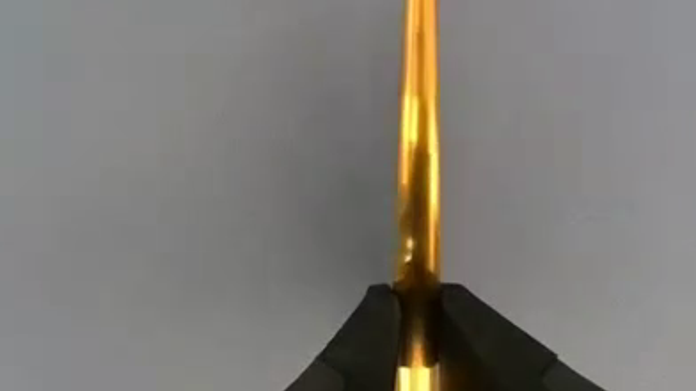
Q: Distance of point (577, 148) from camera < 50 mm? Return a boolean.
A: False
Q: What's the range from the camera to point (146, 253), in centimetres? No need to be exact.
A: Roughly 11 cm from the viewpoint.
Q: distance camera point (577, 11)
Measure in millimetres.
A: About 112 mm from the camera.
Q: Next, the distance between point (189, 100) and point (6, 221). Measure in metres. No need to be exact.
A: My estimate is 0.04 m.
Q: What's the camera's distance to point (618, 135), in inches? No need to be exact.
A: I'd estimate 5 in.
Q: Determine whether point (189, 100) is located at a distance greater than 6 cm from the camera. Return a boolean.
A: True
